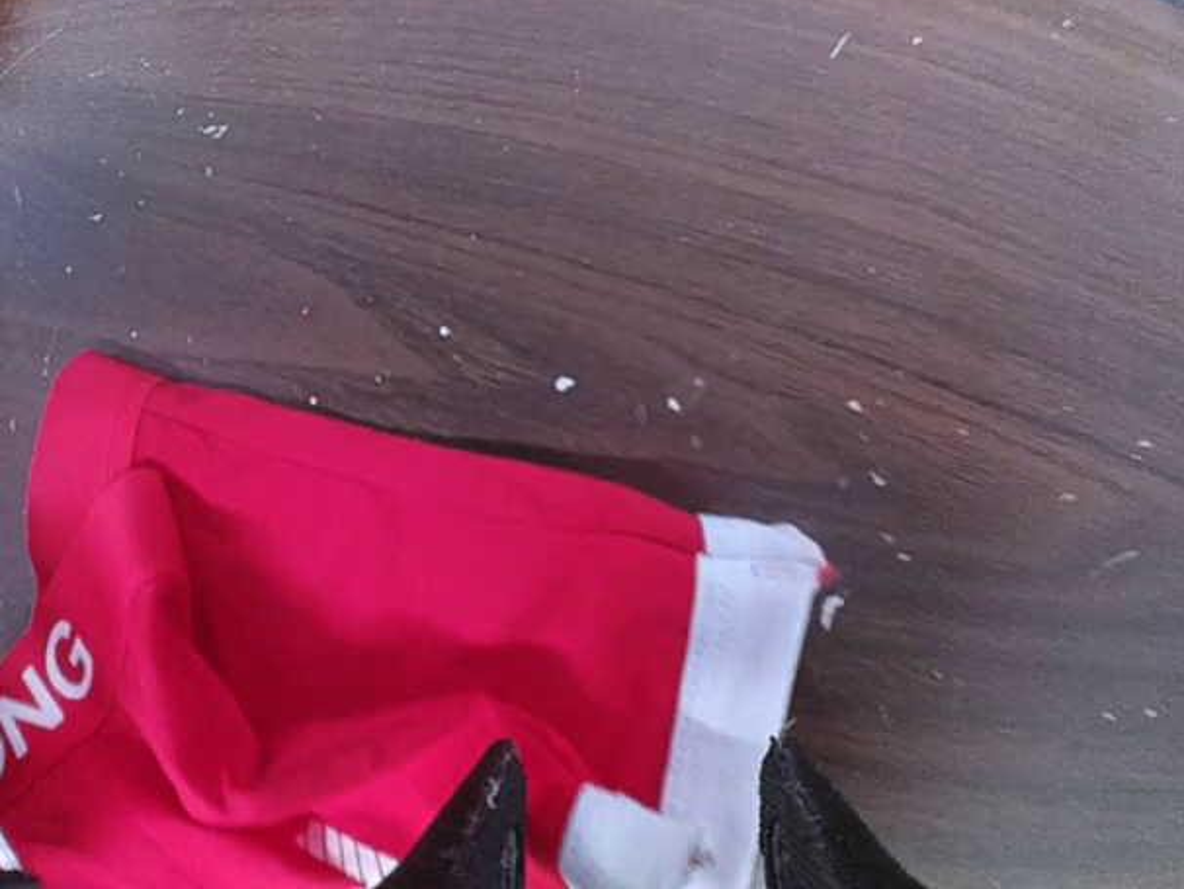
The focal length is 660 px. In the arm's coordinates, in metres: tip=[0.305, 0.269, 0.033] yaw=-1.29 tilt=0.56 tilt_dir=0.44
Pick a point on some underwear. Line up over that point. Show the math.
Underwear: pixel (301, 610)
Going straight down, the gripper lands at: (655, 733)
Gap right in the image ≈ -0.072 m
Gap up in the image ≈ 0.020 m
Image right, in the arm's axes = (cos(yaw), sin(yaw)) = (cos(-1.29), sin(-1.29)) = (0.277, -0.961)
Image up, in the arm's axes = (-sin(yaw), cos(yaw)) = (0.961, 0.277)
Move = gap right * image right + gap up * image up = -0.072 * (0.277, -0.961) + 0.020 * (0.961, 0.277) = (-0.001, 0.075) m
Goal = tip + move = (0.305, 0.269) + (-0.001, 0.075) = (0.304, 0.344) m
Length of the move = sqrt((-0.001)^2 + 0.075^2) = 0.075 m
Lined up to begin with (within 0.02 m)? 0.075 >= 0.02, so no
